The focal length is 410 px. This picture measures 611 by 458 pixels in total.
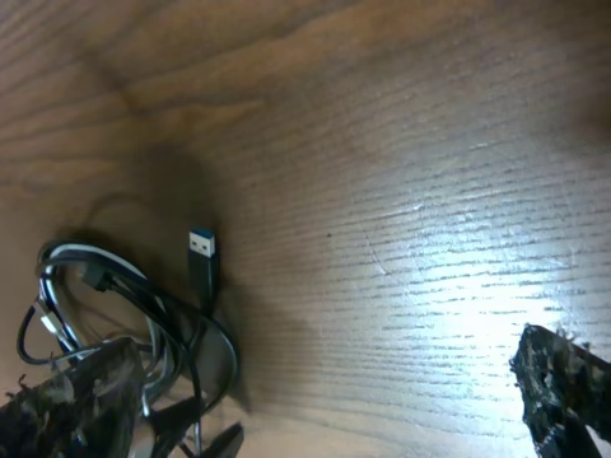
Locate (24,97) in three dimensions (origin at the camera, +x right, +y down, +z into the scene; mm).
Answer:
(-165, -77, 245)

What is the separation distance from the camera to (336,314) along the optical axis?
0.195 metres

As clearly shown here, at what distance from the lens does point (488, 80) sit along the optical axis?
12.8 centimetres

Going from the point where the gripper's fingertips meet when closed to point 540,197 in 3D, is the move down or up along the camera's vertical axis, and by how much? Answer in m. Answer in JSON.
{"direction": "up", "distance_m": 0.045}

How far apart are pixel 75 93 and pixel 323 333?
18.2 cm

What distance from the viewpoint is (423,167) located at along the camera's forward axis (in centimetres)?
14.9

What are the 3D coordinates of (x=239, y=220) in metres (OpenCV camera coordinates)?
(-0.032, -0.004, 0.201)

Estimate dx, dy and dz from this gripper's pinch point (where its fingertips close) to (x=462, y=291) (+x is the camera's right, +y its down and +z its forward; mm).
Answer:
(59, -10, 65)

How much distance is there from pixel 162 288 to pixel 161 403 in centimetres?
11.1

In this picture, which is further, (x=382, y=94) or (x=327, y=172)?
(x=327, y=172)

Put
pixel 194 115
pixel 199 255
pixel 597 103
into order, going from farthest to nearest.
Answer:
pixel 199 255, pixel 194 115, pixel 597 103

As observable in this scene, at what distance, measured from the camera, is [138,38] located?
7.42 inches

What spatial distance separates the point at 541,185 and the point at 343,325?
10.6 cm

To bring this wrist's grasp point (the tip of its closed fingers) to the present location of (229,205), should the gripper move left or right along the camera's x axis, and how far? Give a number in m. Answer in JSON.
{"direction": "left", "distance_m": 0.039}

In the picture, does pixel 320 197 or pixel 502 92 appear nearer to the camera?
pixel 502 92

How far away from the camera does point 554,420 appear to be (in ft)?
0.263

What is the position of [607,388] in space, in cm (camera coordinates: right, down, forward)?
(5.1, 2.7, 6.8)

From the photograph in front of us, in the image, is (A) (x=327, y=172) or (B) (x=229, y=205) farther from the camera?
(B) (x=229, y=205)

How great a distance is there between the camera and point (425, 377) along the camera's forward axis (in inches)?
7.26

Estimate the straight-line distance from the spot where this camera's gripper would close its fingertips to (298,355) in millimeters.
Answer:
128

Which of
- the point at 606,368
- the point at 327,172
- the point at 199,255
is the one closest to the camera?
the point at 606,368

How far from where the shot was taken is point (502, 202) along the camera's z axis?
141mm

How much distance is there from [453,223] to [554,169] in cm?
3.7

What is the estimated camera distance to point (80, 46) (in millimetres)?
208

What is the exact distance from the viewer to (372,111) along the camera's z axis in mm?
150

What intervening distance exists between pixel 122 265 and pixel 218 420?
0.402ft

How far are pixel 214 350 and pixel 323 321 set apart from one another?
85 millimetres
